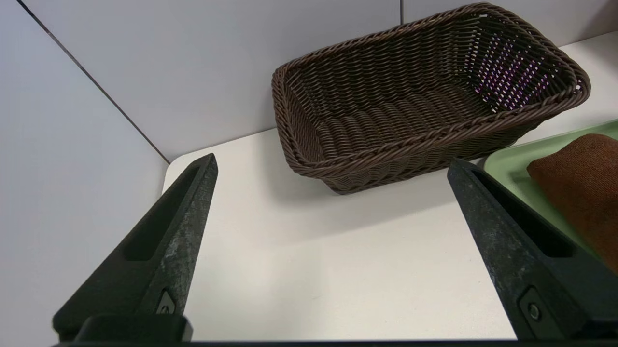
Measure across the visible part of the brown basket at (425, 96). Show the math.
True size ≈ 29.8 cm
Edges: (279, 139), (565, 53)
Apparent size = sqrt((565 - 279)^2 + (139 - 53)^2) = 299 px
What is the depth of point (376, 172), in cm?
34.3
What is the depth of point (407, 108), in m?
0.439
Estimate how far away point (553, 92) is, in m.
0.307
